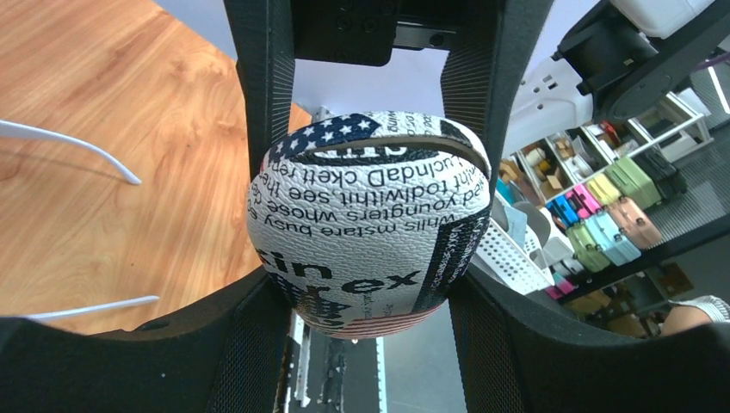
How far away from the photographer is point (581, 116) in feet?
1.160

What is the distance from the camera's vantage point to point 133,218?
32.5cm

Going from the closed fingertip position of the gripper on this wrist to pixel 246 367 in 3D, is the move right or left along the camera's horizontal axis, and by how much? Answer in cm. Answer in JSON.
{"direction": "left", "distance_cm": 3.0}

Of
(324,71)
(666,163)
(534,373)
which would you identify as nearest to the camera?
(534,373)

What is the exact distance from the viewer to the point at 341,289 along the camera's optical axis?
93mm

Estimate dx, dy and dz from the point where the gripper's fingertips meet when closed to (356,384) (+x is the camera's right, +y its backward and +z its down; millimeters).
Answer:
(-15, -249, 169)

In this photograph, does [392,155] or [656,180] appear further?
[656,180]

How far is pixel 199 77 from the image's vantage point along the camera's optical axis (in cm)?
49.5

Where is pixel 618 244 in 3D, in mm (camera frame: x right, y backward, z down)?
(2368, -3531, 332)

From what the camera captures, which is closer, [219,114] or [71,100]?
[71,100]

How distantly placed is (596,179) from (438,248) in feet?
14.723

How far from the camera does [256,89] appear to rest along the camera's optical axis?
3.79 inches

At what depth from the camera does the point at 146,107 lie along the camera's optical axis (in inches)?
15.82

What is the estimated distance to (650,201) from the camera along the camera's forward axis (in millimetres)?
3586

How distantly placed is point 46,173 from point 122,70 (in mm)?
170

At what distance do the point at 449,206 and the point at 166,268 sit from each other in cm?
31.8

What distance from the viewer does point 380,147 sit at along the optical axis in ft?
0.239

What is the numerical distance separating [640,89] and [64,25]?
570 millimetres

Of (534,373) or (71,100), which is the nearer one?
(534,373)

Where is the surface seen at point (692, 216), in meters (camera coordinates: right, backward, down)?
(2.990, -3.420, 0.058)

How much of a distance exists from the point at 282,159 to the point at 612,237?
13.824 ft

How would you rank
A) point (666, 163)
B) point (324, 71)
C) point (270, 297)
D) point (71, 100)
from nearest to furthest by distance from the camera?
point (270, 297) → point (71, 100) → point (324, 71) → point (666, 163)

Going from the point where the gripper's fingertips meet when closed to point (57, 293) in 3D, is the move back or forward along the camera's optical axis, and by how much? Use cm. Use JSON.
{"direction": "forward", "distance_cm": 10.8}

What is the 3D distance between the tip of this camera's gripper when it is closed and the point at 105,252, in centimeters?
25.8

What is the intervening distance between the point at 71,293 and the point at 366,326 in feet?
0.865

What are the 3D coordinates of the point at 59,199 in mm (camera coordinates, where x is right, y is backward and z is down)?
(-248, -292, -9)

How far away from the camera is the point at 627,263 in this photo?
367.6 cm
